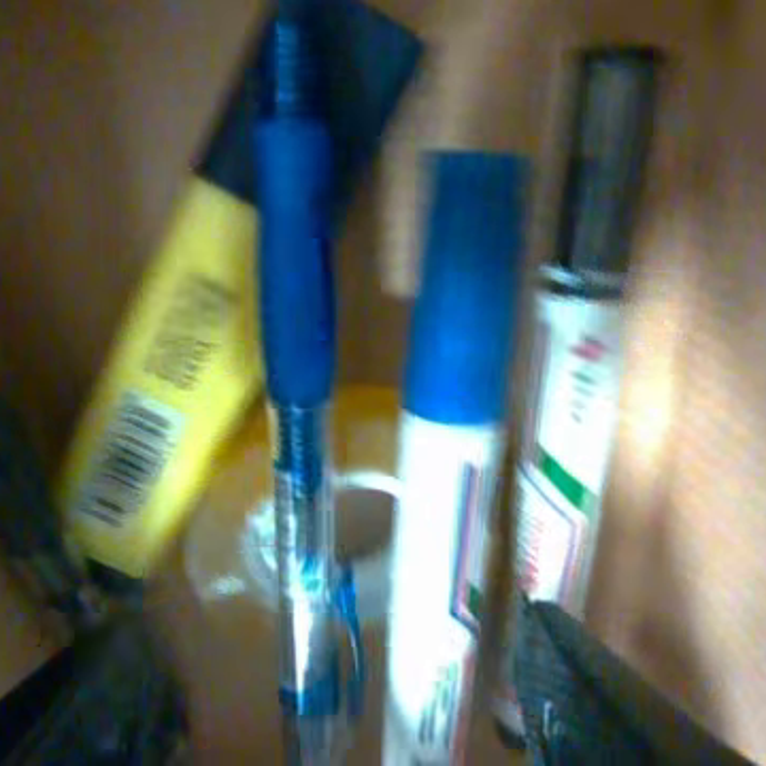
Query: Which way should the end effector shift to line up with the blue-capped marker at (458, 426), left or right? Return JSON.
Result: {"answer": "right"}
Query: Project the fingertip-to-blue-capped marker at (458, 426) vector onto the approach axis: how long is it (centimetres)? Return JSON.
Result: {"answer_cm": 2.2}
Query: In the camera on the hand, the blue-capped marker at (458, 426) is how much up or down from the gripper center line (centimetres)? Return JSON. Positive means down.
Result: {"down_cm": -2.1}
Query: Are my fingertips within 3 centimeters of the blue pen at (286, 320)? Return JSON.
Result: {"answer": false}
